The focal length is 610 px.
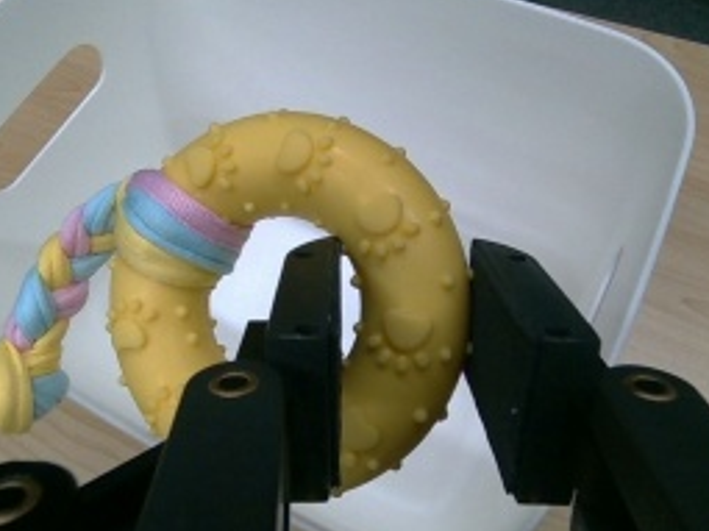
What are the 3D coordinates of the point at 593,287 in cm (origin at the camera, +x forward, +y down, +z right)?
(27.2, 1.0, 10.8)

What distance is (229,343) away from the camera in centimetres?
32.3

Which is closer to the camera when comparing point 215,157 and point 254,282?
point 215,157

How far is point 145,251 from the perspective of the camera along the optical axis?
9.7 centimetres

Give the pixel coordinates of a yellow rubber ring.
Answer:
[323,234]

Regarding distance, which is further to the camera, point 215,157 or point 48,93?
point 48,93

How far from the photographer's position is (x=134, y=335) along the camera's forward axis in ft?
0.32

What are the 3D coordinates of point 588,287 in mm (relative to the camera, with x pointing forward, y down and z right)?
(283, 10, 110)

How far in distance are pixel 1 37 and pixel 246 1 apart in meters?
0.10

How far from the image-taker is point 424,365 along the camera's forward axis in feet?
0.31

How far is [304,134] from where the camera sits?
9.5cm

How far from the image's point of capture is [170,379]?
9.7cm

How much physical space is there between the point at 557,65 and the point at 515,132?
0.04 meters

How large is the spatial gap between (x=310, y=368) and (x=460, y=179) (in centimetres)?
24.7

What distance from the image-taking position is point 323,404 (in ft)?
0.25

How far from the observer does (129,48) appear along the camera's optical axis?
302mm

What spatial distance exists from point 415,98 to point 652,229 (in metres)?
0.14

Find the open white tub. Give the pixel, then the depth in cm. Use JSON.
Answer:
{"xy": [626, 115], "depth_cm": 21.2}

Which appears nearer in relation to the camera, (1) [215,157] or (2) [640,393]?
(2) [640,393]
